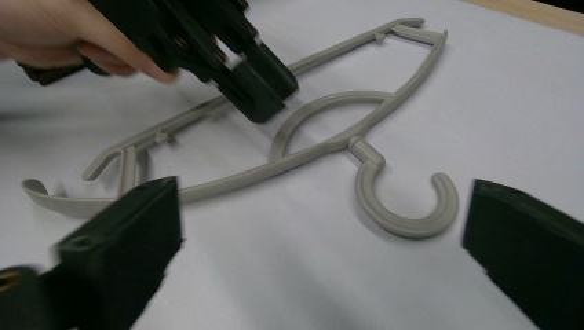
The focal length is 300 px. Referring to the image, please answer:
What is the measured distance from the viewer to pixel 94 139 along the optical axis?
0.838 ft

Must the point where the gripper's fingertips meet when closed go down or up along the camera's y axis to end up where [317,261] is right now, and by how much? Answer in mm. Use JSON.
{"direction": "down", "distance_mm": 50}

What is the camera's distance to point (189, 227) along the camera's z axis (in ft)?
0.64

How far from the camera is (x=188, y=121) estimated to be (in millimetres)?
252

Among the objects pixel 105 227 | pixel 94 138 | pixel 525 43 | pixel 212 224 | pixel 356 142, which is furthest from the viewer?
pixel 525 43

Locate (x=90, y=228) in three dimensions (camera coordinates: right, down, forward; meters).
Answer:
(-0.042, 0.014, 0.063)

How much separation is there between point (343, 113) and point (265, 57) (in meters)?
0.09

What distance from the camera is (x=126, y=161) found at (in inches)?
9.13

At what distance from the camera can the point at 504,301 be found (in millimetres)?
152

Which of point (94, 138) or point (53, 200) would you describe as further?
point (94, 138)

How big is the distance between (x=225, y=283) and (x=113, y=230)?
0.400ft

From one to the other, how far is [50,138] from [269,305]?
245 millimetres

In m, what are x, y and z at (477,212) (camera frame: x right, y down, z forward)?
(0.050, 0.013, 0.080)

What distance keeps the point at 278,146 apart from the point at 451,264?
5.38 inches

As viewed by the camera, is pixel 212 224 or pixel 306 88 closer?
pixel 212 224

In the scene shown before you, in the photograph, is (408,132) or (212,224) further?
(408,132)

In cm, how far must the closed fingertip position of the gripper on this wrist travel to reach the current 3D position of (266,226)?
8.9

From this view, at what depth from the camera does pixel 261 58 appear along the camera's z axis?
7.69 inches

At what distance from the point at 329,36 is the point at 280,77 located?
0.16 m

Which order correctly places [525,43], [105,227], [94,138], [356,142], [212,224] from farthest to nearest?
[525,43]
[94,138]
[356,142]
[212,224]
[105,227]

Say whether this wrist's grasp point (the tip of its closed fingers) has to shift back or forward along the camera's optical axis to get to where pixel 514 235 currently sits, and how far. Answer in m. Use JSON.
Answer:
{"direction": "back", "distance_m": 0.043}

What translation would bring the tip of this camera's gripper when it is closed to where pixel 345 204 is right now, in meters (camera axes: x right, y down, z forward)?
(0.026, 0.019, 0.084)

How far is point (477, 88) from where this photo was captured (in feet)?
0.83

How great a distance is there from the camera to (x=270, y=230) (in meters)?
0.19

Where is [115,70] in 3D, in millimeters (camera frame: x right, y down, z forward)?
(-126, -67, 212)

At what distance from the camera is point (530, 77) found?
0.839 feet

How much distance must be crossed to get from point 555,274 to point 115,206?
0.10 m
